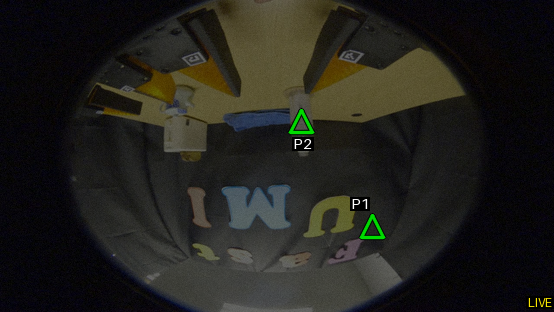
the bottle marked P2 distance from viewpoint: 358 millimeters
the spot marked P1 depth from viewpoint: 758 millimeters
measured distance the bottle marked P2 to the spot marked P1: 1102 millimeters
